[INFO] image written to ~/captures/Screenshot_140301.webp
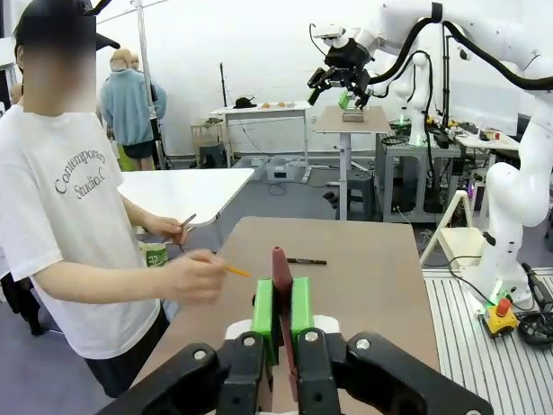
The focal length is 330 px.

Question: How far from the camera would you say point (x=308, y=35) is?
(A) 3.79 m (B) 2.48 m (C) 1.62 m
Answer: A

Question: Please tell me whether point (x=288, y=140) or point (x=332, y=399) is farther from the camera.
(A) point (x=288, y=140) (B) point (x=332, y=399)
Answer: A

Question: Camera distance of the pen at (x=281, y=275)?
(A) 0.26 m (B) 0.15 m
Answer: B

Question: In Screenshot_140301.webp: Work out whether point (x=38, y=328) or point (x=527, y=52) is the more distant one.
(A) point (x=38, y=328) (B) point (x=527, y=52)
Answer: A

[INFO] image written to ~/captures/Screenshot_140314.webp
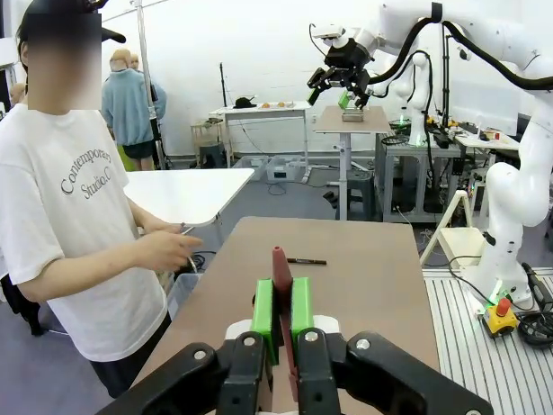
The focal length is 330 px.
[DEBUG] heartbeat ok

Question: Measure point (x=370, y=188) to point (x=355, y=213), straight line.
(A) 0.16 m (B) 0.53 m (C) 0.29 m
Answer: C

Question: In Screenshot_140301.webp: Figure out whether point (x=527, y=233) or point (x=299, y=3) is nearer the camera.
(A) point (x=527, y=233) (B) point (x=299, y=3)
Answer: A

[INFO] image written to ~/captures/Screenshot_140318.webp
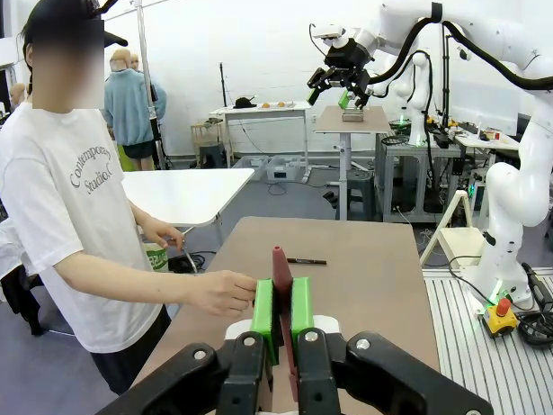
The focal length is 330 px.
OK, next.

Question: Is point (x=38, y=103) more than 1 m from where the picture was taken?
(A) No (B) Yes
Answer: A

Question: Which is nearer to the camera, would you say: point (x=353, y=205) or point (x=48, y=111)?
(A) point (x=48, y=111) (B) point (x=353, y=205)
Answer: A

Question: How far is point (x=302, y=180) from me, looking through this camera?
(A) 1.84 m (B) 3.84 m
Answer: B

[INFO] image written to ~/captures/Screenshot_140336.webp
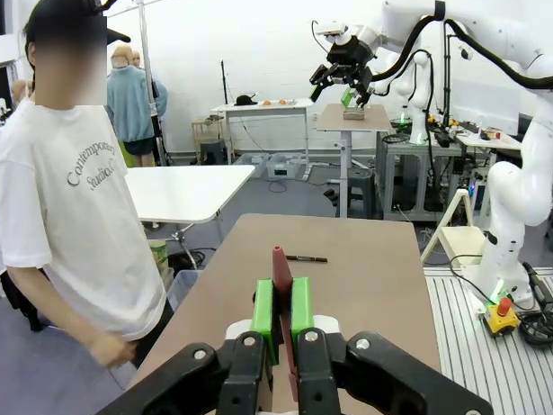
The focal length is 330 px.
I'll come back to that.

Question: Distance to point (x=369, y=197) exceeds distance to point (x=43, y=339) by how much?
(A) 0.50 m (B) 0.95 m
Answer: B

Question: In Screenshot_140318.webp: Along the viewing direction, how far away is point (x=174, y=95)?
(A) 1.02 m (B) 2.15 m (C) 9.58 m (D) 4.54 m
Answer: D

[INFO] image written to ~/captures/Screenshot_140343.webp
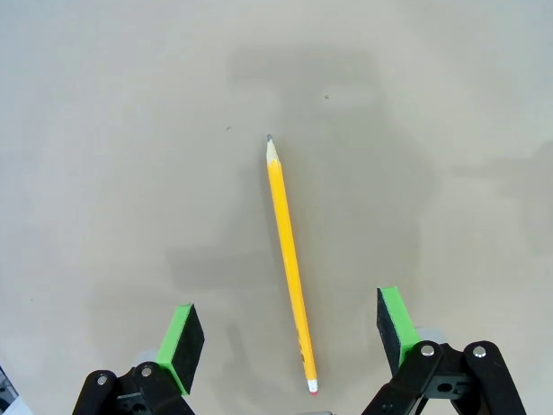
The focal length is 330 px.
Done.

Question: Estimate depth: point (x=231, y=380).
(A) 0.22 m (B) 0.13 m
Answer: A

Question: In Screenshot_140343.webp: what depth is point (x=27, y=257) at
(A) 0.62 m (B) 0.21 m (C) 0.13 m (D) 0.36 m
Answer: B

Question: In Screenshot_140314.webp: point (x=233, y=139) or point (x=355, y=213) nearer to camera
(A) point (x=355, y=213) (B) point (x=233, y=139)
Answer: A

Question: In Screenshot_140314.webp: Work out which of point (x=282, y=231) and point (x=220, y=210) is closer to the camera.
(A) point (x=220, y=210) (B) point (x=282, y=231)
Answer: B

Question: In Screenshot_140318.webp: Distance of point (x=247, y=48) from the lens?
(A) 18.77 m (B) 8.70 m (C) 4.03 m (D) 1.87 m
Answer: C

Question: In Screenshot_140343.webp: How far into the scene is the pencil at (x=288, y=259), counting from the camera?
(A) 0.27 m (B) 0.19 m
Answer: B

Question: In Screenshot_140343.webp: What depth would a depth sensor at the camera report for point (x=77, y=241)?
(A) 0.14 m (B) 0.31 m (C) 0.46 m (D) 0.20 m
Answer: D

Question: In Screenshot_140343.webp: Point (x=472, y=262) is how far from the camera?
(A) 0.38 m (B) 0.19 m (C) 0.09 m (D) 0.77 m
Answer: B

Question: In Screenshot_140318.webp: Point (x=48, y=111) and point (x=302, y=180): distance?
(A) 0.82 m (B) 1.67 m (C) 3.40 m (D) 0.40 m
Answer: C

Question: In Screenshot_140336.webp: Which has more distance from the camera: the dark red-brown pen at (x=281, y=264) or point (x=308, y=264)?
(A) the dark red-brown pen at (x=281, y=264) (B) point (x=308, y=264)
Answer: B

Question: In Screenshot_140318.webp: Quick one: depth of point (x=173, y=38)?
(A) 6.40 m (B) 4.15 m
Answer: B

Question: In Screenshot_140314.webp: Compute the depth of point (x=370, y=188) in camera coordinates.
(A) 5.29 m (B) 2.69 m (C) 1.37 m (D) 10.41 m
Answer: B

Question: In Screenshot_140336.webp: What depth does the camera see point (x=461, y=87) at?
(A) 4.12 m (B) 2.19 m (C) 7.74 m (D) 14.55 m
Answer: B

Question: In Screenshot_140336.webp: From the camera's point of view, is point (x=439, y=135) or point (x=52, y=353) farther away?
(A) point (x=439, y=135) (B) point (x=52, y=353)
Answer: A

